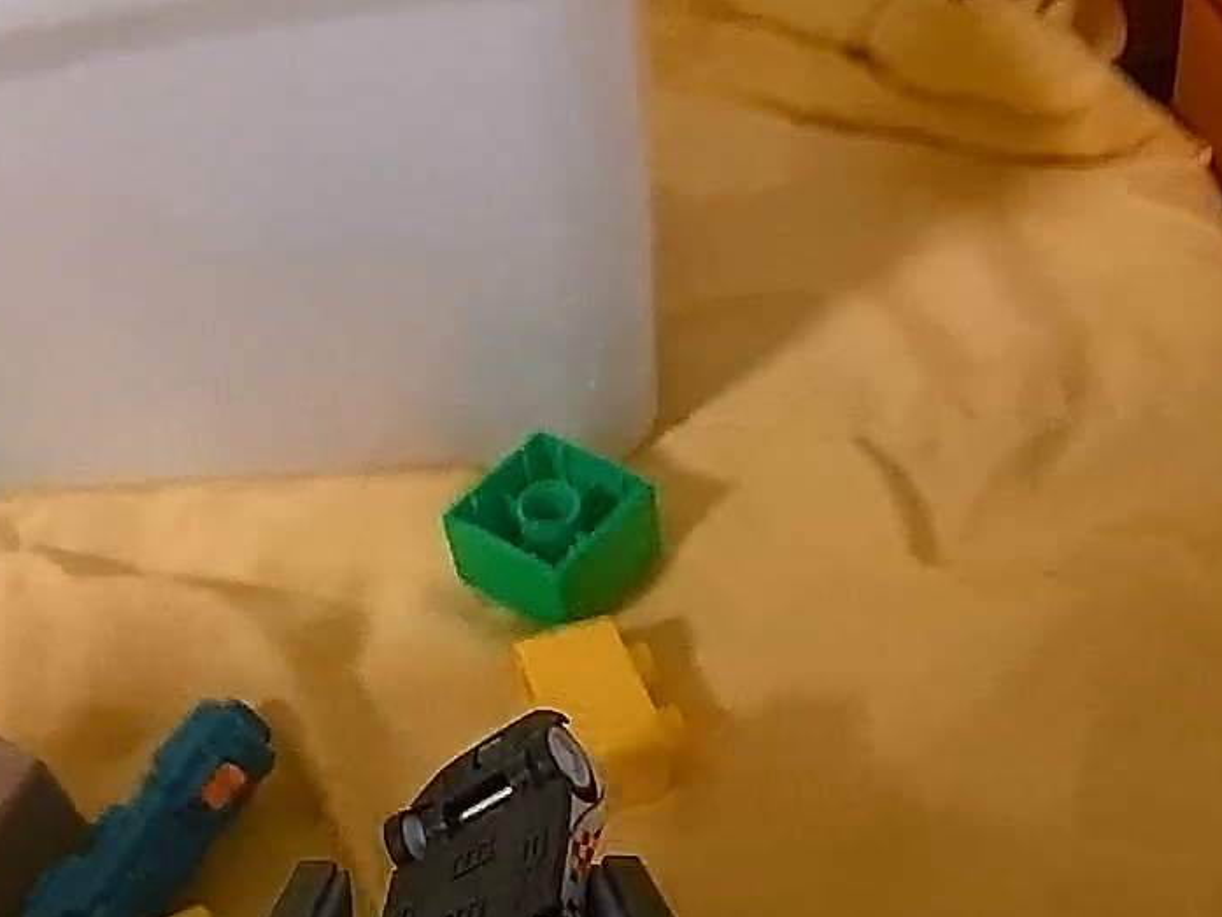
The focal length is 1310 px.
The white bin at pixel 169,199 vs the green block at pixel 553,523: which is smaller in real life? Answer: the green block
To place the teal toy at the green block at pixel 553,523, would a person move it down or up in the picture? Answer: up
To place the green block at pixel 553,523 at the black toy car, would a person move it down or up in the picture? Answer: down
